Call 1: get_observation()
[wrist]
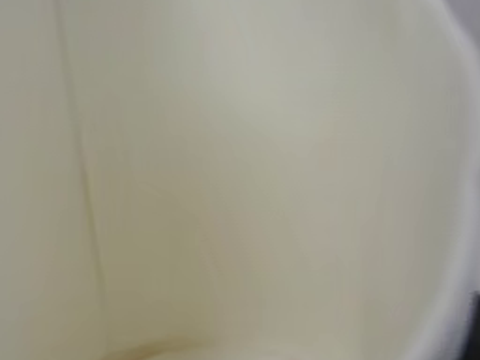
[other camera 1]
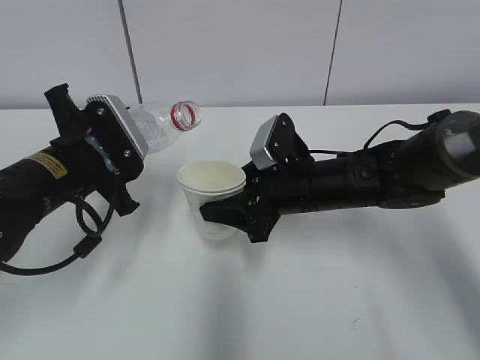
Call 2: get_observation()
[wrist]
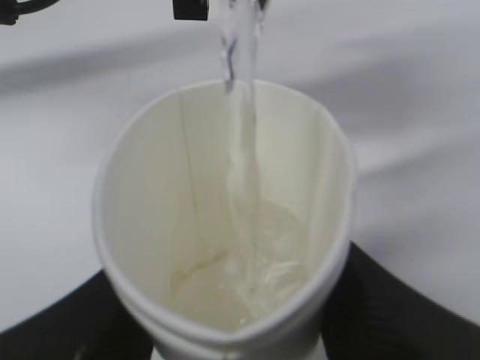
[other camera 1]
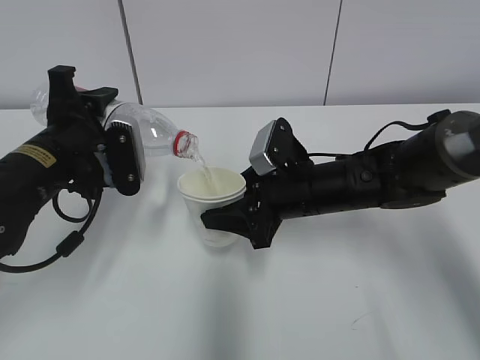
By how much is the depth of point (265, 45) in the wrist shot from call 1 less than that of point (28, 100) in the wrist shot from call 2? 10.2 in
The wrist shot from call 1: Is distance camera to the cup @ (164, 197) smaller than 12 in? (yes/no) Yes
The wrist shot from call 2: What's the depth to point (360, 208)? ~9.4 in
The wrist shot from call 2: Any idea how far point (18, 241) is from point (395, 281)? ~9.8 in
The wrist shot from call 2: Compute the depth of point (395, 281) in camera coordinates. ~3.3 in
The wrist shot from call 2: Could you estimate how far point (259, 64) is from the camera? ~15.0 in
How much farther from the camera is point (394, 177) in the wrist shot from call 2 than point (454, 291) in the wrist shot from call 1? 6.2 in
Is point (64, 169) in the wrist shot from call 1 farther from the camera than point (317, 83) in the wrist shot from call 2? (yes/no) No
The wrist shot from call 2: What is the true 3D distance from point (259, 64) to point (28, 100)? ~9.3 in
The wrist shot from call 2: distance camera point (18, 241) ~9.8 in
